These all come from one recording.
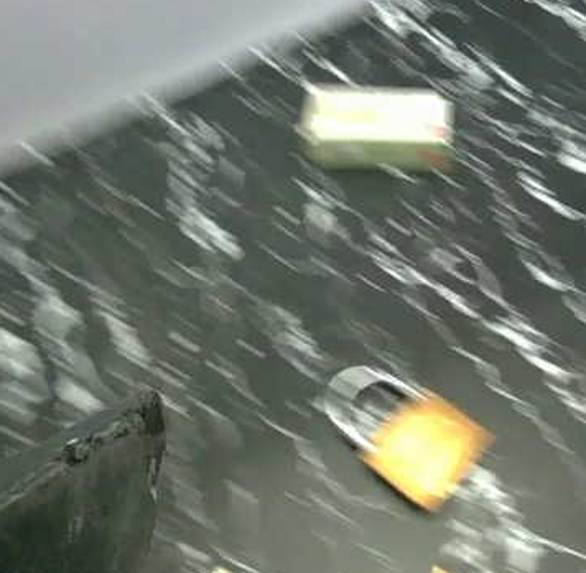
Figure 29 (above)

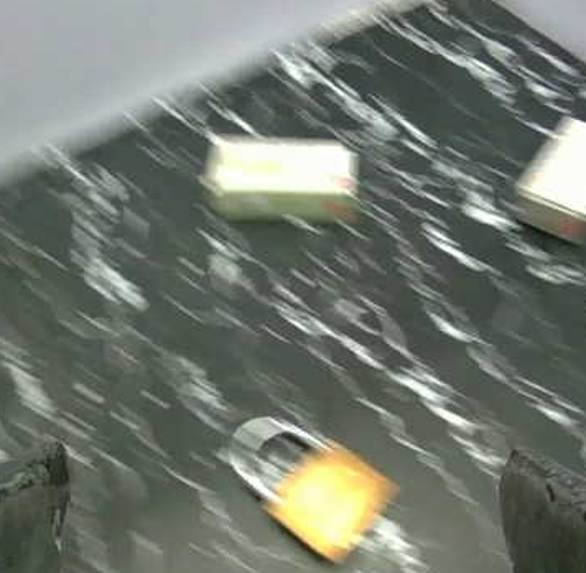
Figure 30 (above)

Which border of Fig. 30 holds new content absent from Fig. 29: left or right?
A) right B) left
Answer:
A)
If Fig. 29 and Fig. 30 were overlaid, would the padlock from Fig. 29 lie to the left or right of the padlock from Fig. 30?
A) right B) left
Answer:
A)
